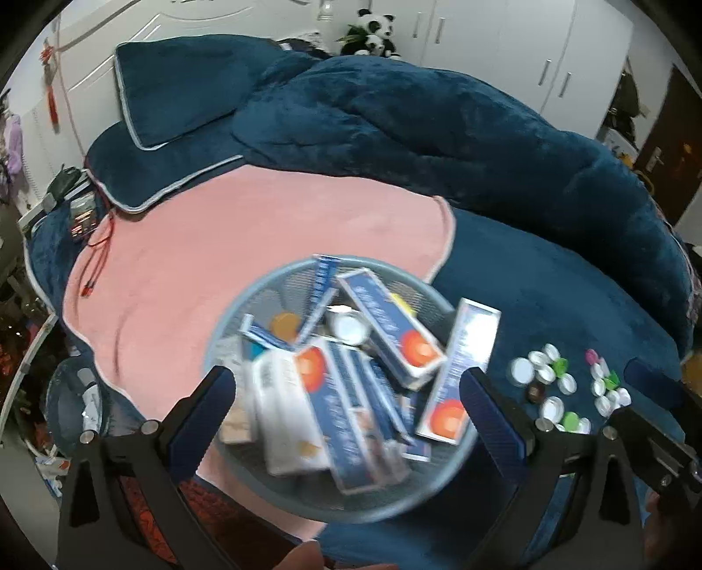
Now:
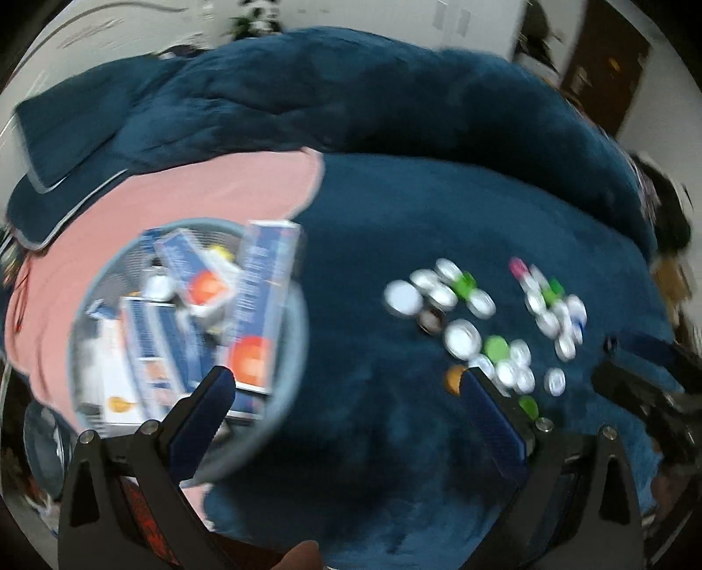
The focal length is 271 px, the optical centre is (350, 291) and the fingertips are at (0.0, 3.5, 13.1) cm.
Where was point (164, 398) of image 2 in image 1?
[372, 449]
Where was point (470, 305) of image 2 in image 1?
[560, 384]
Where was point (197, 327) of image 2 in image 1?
[385, 376]
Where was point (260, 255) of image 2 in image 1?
[467, 332]
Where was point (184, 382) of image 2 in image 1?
[385, 434]
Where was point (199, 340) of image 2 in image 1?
[389, 391]
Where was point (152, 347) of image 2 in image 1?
[357, 396]
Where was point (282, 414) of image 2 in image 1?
[461, 461]
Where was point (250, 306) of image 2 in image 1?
[456, 373]
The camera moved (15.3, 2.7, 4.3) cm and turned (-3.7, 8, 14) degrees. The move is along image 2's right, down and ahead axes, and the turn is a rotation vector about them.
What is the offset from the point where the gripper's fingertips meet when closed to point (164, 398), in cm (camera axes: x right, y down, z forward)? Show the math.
In image 1: (372, 449)
Lens distortion: too large to triangulate
Estimated depth ≈ 14.9 cm
Right of the camera ≈ -13.4 cm
Down from the camera ≈ 7.8 cm
Offset = (right, down, depth) - fingertips = (-13.4, 7.8, 14.9) - (0.0, 3.5, 13.1) = (-13.4, 4.3, 1.8) cm
Between the fingers? no
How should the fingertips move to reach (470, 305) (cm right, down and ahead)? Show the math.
In image 1: (560, 384)
Lens distortion: too large to triangulate
Estimated depth ≈ 30.8 cm
Right of the camera ≈ 14.7 cm
Down from the camera ≈ 1.8 cm
Offset = (right, down, depth) - fingertips = (14.7, 1.8, 30.8) - (0.0, 3.5, 13.1) = (14.7, -1.7, 17.7) cm
Between the fingers? no
